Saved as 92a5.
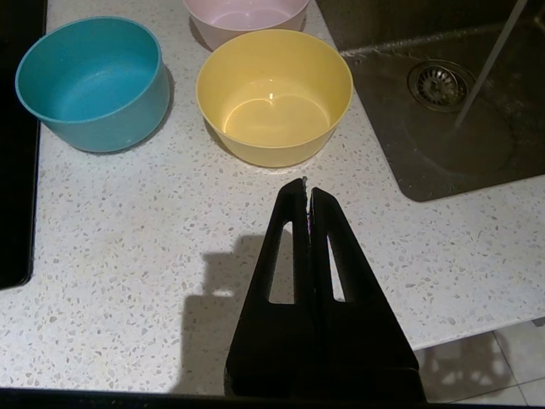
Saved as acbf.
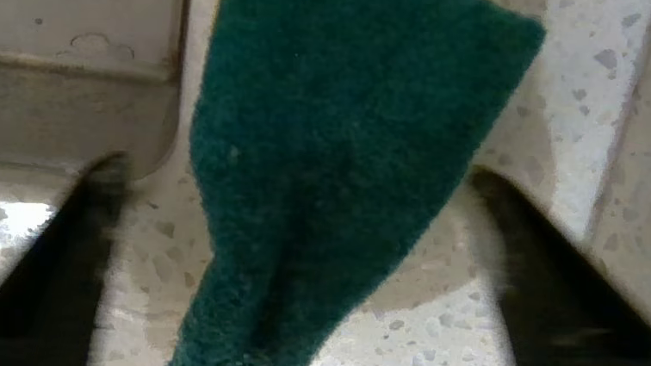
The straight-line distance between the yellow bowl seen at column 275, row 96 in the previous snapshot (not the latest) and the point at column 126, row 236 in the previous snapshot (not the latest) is 170 mm.
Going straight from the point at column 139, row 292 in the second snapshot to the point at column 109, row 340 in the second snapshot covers 15 mm.
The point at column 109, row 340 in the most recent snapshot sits 131 mm from the camera.
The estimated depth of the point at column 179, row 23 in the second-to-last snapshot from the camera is 370 mm.
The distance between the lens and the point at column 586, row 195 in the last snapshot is 141 mm.
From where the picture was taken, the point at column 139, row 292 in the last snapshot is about 130 mm away.
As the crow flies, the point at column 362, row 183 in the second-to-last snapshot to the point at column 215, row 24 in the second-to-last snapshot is 232 mm.
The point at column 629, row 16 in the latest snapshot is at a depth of 134 mm.
